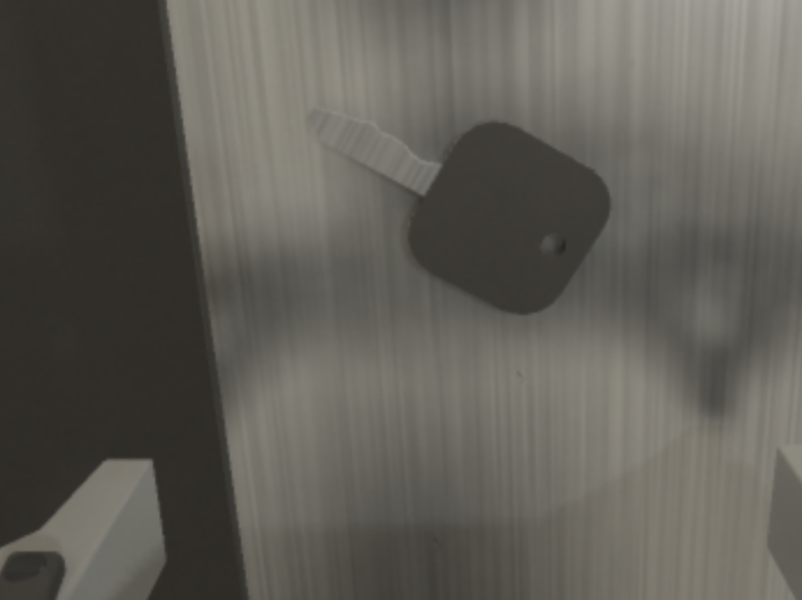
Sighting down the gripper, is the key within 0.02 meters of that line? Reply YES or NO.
NO.
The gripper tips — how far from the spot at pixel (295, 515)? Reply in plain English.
About 0.038 meters.
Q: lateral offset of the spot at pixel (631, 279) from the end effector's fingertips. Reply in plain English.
Roughly 0.028 meters right for the spot at pixel (631, 279).
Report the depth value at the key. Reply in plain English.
Looks like 0.127 meters.
